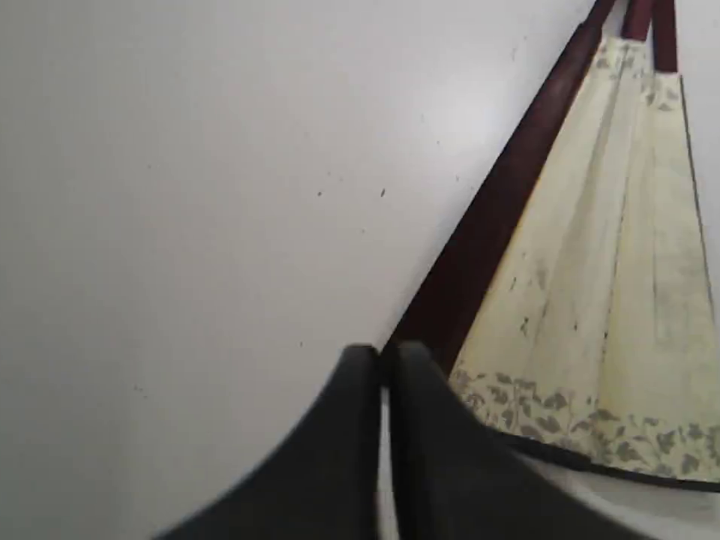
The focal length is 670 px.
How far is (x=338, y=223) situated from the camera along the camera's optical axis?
0.992ft

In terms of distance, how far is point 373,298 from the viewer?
0.29 metres

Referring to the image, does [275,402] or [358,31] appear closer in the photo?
[275,402]

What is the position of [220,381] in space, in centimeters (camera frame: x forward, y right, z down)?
(28.0, -5.7, 4.5)

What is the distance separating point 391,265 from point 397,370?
19.3 centimetres

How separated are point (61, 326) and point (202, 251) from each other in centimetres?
6.3

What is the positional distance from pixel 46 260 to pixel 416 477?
0.25m

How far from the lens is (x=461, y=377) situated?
0.932 feet

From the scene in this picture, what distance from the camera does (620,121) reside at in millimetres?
323

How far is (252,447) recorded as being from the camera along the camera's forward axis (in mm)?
273

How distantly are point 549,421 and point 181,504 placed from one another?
14.8 centimetres

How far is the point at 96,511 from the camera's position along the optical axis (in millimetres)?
264

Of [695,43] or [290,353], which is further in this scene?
[695,43]

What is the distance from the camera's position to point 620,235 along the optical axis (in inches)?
12.06

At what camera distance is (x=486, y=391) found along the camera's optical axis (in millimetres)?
282

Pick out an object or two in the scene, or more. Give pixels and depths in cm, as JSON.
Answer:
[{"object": "folding fan", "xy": [603, 299], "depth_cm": 29.7}]

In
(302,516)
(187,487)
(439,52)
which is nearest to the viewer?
(302,516)

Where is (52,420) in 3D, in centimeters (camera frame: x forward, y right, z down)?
(27.3, -12.0, 5.8)
